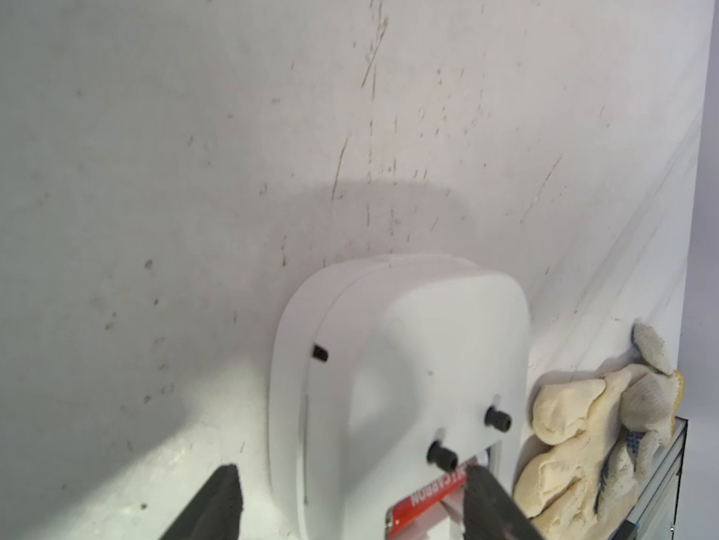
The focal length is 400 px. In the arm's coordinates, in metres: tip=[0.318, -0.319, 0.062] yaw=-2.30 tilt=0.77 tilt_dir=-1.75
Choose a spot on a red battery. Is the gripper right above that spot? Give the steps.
Red battery: pixel (423, 498)
Going straight down, the gripper lands at: (342, 476)
Offset right in the image ≈ 0.032 m
Offset up in the image ≈ -0.020 m
Image right, in the arm's axes = (cos(yaw), sin(yaw)) = (cos(-2.30), sin(-2.30)) = (-0.666, -0.746)
Image up, in the arm's axes = (-sin(yaw), cos(yaw)) = (0.746, -0.666)
Move = offset right · image right + offset up · image up = 0.032 · (-0.666, -0.746) + (-0.020) · (0.746, -0.666) = (-0.036, -0.011) m
New position = tip + move = (0.318, -0.319) + (-0.036, -0.011) = (0.282, -0.330) m
Distance to move = √((-0.036)² + (-0.011)²) = 0.038 m
Lined up (within 0.02 m)? 0.038 ≥ 0.02, so no
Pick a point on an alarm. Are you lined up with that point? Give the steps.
Alarm: pixel (411, 356)
Going straight down, the gripper lands at: (342, 476)
Offset right in the image ≈ 0.021 m
Offset up in the image ≈ 0.025 m
Image right, in the arm's axes = (cos(yaw), sin(yaw)) = (cos(-2.30), sin(-2.30)) = (-0.666, -0.746)
Image up, in the arm's axes = (-sin(yaw), cos(yaw)) = (0.746, -0.666)
Move = offset right · image right + offset up · image up = 0.021 · (-0.666, -0.746) + 0.025 · (0.746, -0.666) = (0.005, -0.032) m
New position = tip + move = (0.318, -0.319) + (0.005, -0.032) = (0.323, -0.351) m
Distance to move = √(0.005² + (-0.032)²) = 0.032 m
Lined up (within 0.02 m)? 0.032 ≥ 0.02, so no
